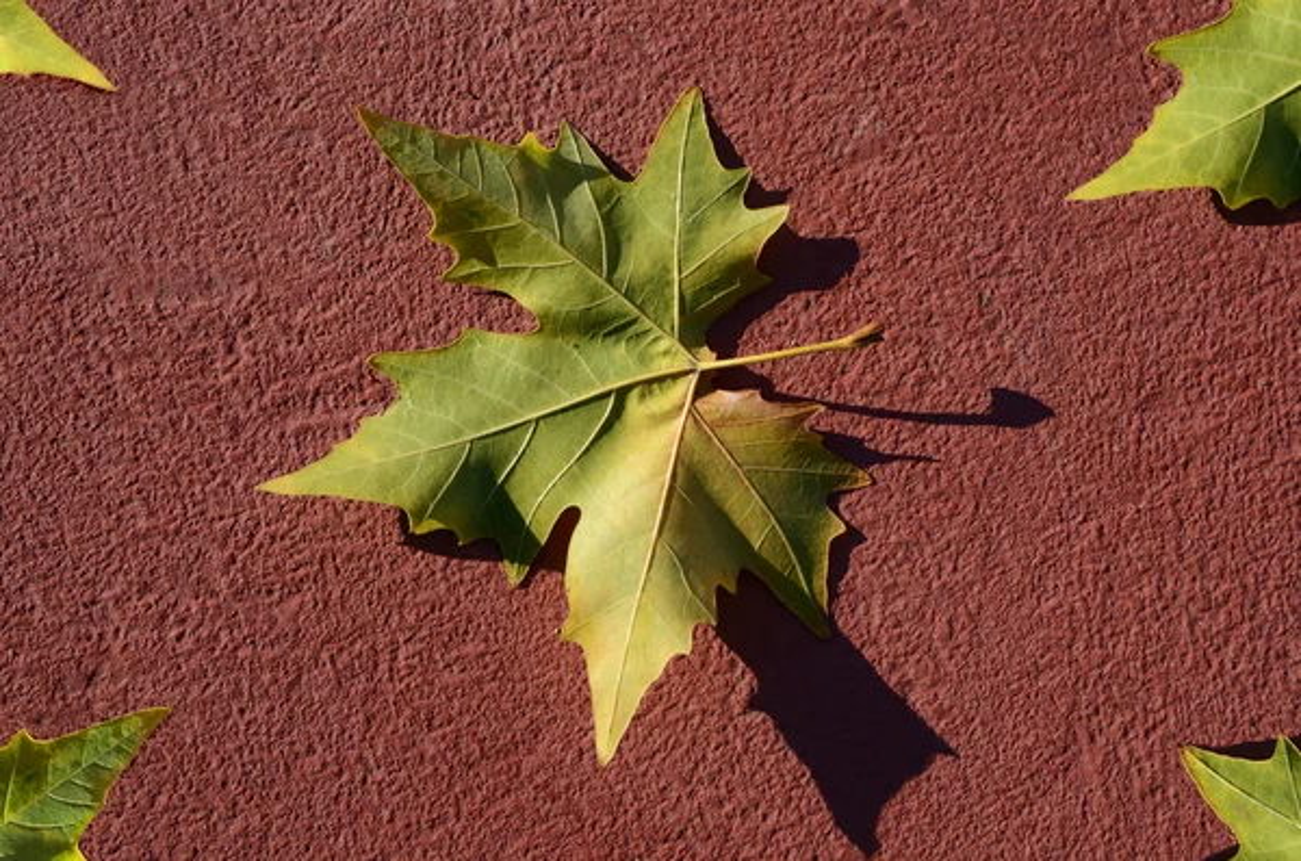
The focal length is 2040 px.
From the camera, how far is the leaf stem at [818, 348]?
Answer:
52.6 centimeters
